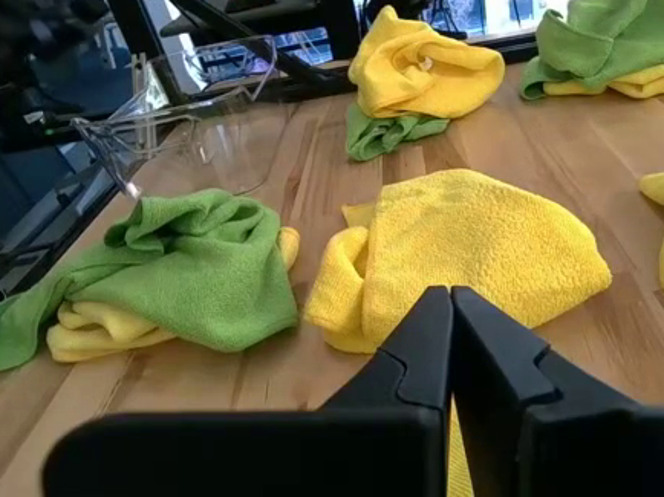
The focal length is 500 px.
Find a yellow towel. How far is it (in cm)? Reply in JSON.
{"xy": [419, 74], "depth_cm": 55.3}
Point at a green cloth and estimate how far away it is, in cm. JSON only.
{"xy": [634, 29], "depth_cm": 56.5}
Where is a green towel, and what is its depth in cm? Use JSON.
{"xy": [185, 266], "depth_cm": 34.0}
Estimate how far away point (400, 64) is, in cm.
55.1
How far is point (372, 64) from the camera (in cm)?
53.0
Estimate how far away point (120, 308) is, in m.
0.331
